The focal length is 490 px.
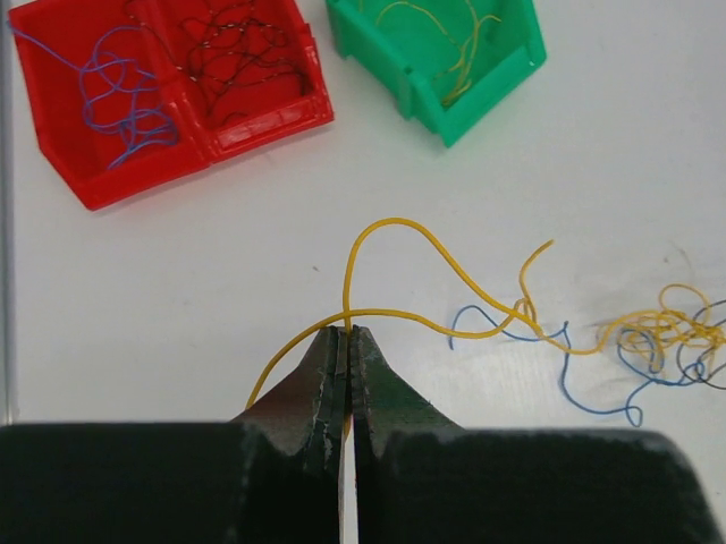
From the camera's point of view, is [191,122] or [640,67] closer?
[191,122]

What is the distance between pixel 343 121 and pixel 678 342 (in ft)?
1.145

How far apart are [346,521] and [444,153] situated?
0.400 meters

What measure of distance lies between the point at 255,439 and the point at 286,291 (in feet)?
1.350

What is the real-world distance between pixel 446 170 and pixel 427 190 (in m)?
0.026

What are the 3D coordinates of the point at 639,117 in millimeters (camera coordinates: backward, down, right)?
(-442, -139, 247)

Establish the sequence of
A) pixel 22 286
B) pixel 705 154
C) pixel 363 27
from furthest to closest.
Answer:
pixel 22 286 > pixel 705 154 > pixel 363 27

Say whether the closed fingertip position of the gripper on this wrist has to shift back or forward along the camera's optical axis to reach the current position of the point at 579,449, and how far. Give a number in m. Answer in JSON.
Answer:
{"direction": "back", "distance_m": 0.117}

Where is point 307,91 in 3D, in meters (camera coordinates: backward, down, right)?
(-0.449, -0.165, -0.050)

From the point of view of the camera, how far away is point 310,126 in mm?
440

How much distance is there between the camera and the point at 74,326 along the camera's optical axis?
1.489 ft

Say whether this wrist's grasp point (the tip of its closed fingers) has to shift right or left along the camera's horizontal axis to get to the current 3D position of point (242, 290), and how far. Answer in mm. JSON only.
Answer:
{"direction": "left", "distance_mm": 106}

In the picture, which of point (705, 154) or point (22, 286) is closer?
point (705, 154)

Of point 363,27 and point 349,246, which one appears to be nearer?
point 363,27

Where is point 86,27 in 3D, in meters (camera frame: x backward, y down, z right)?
(-0.455, -0.229, -0.259)

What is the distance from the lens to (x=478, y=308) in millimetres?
424

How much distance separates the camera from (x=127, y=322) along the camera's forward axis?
1.476 feet

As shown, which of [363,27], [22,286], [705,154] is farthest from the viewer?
[22,286]

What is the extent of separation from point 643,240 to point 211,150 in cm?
38.2

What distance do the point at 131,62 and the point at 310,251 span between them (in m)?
0.265

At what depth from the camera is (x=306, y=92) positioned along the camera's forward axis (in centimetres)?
45.6

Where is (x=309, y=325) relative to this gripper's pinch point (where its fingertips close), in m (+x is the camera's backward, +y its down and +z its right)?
(-0.286, 0.027, -0.044)

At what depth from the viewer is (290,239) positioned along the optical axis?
0.450m

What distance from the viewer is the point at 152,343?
44.4 centimetres

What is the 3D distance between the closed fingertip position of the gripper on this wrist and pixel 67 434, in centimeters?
11.8

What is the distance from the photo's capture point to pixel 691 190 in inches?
16.77

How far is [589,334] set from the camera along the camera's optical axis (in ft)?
1.353
